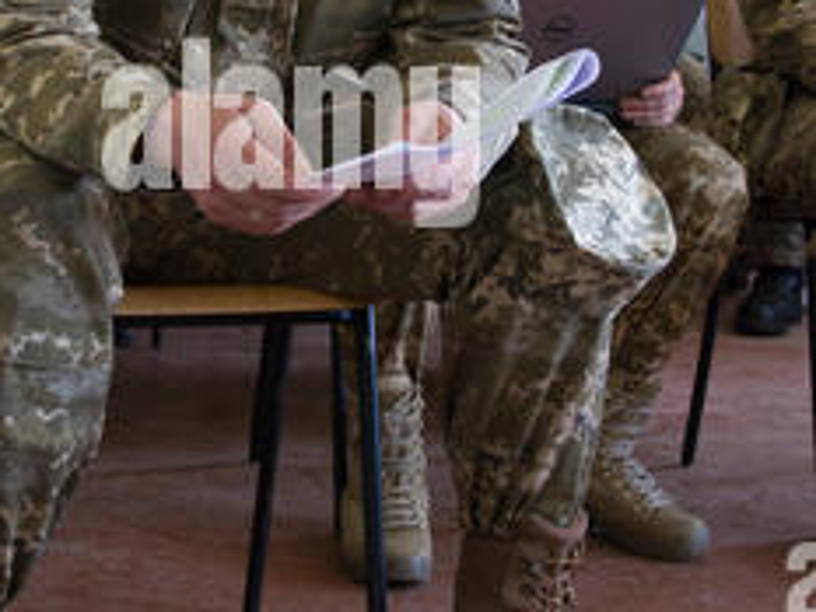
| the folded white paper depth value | 2.2 m |
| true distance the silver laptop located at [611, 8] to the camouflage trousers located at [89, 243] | 1.1 m |
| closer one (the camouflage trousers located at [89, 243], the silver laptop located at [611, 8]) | The camouflage trousers |
